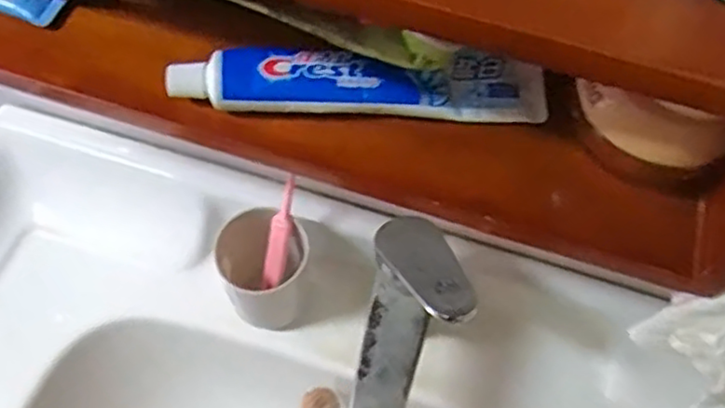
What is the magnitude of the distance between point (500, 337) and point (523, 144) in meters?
0.300

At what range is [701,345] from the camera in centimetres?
35.3

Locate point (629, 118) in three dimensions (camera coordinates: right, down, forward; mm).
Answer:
(113, -36, 290)

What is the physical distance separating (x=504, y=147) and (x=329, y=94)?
87 mm

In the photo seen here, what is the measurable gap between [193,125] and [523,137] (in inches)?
6.31

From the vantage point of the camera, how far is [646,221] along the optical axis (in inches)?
12.41

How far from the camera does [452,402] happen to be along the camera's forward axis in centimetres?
59.7

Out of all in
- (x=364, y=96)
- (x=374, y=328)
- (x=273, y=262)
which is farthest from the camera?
(x=273, y=262)

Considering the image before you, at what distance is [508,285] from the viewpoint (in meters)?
0.576

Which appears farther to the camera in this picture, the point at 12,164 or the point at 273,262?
the point at 12,164

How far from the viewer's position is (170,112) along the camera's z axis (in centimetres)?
33.0

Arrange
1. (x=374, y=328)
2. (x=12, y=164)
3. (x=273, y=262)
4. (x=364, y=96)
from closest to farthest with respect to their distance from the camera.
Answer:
(x=364, y=96), (x=374, y=328), (x=273, y=262), (x=12, y=164)

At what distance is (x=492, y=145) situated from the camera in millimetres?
328

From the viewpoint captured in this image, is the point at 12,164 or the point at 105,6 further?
the point at 12,164

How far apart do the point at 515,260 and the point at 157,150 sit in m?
0.327

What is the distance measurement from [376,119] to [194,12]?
0.112 m

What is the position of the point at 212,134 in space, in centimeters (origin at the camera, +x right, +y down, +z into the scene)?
(-7.4, -3.4, 33.5)

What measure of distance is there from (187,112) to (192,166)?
287 millimetres

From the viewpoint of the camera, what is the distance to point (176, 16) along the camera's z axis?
13.90 inches

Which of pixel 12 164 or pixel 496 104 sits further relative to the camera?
pixel 12 164

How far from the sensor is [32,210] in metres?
0.624

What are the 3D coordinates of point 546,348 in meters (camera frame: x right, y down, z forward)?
(0.159, 0.126, 0.594)

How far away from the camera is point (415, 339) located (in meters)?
0.477
